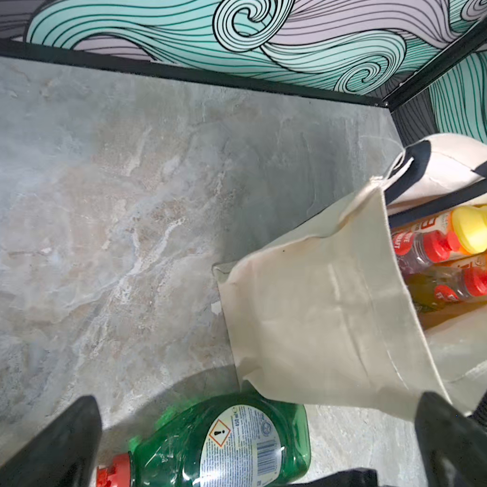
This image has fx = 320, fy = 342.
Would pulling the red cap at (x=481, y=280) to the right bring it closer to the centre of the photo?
no
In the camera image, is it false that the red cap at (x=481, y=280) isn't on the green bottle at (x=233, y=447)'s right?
yes
